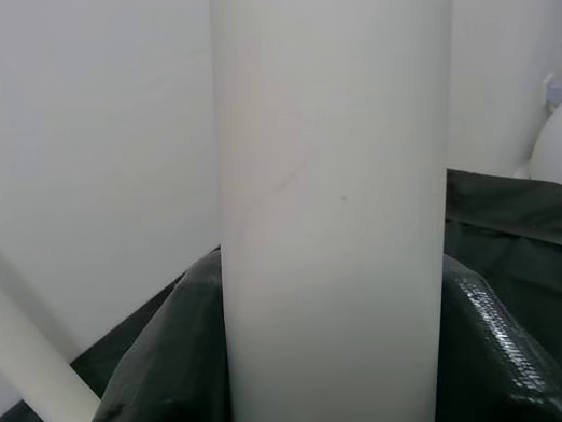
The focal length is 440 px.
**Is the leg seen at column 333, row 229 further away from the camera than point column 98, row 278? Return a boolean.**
False

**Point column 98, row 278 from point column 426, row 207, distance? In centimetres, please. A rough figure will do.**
46

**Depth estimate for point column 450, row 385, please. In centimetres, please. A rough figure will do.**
6

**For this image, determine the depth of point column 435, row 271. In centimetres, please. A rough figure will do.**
6

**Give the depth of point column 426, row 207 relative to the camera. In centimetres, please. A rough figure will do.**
6

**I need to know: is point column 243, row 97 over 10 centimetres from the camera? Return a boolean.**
False

